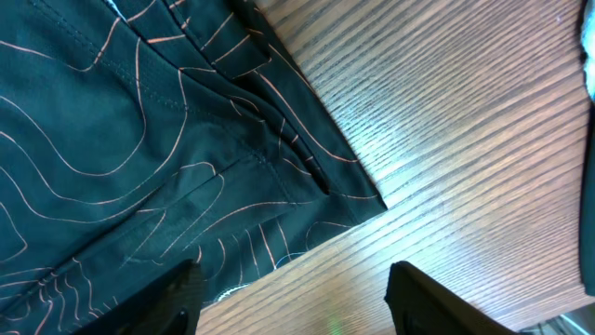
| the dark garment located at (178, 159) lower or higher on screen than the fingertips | Higher. |
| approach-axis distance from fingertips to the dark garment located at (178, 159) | 6.7 centimetres. |
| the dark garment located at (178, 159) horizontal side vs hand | Left. |
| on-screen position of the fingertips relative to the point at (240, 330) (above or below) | Above. |
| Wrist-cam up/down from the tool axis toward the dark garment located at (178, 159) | Up. |
